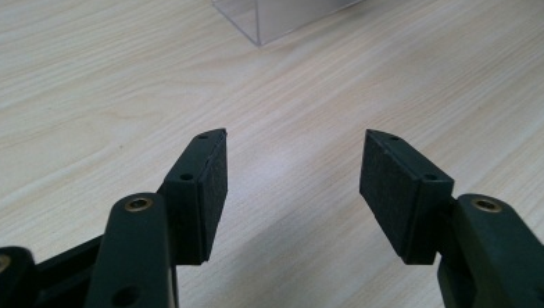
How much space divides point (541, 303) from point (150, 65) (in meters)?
0.202

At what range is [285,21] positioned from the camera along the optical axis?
19.4 cm

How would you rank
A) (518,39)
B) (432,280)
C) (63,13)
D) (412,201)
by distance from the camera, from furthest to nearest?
1. (63,13)
2. (518,39)
3. (432,280)
4. (412,201)

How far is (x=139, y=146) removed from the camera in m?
0.156

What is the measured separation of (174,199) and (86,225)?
8.2cm

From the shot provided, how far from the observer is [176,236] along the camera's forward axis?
79mm

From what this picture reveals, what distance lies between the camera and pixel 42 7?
226 mm

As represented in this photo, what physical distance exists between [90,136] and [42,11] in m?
0.137

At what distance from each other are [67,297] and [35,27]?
0.228 m

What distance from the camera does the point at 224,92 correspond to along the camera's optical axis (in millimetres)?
176

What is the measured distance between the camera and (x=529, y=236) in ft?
0.195

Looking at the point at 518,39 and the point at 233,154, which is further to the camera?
the point at 518,39

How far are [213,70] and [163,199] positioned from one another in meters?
0.130

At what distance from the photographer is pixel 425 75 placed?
0.183 metres

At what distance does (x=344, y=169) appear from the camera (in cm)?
14.7

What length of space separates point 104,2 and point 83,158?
0.145 m

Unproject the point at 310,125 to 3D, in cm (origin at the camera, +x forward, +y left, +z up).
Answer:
(16.3, -2.1, 1.5)

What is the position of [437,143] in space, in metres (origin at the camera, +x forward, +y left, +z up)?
(0.155, -0.087, 0.005)

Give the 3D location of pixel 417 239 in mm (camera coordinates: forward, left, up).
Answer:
(79, -38, -23)

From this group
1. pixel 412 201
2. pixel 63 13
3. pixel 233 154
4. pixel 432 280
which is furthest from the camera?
pixel 63 13

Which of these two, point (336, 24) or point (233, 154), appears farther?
point (336, 24)

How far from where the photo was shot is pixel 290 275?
121mm

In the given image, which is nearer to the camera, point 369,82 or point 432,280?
point 432,280
